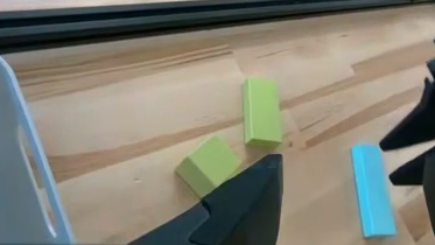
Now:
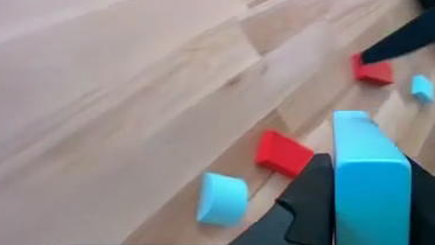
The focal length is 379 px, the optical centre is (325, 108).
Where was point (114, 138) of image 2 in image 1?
out of view
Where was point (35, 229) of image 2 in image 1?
out of view
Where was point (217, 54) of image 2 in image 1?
[382, 241]
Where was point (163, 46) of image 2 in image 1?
[344, 236]
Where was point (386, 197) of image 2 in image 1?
moved
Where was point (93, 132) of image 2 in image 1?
out of view
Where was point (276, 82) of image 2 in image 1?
out of view
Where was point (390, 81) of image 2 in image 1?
out of view
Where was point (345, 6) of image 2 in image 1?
out of view
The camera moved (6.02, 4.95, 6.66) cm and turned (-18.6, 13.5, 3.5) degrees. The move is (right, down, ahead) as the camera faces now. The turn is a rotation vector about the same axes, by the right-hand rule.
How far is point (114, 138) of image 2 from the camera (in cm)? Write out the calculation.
Same point in image 1: out of view, so can't triangulate
Estimated depth ≈ 24.3 cm
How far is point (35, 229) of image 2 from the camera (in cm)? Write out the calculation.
Same point in image 1: out of view, so can't triangulate
Estimated depth ≈ 20.3 cm
